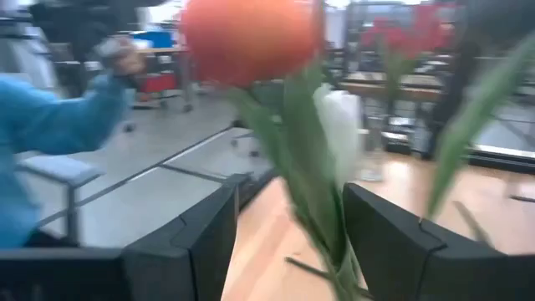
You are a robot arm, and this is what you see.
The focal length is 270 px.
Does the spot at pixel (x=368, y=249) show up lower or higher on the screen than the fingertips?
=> Lower
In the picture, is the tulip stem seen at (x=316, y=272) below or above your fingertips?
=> Below
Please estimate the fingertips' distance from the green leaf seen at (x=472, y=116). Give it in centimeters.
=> 9.9 centimetres
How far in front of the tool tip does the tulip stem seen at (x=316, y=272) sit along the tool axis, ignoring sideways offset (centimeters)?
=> 18.4 centimetres
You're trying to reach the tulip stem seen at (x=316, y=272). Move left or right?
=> Right
